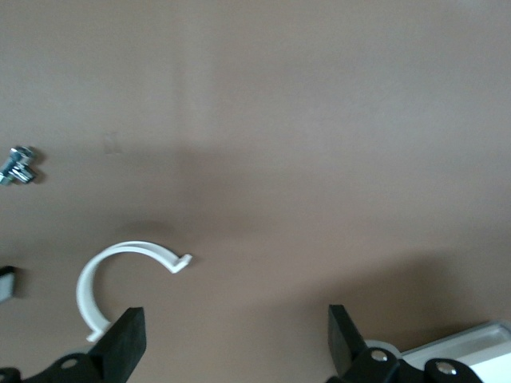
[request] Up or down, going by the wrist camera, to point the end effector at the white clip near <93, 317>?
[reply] That's a move down.
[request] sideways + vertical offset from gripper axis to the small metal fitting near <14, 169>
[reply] Adjust 0.317 m to the left and 0.074 m up.
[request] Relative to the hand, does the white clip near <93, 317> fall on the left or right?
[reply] Left!
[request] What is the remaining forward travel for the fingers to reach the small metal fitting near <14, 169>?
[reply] Estimated 0.255 m.
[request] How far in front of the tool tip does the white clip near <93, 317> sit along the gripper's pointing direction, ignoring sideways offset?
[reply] 0.280 m from the fingertips.
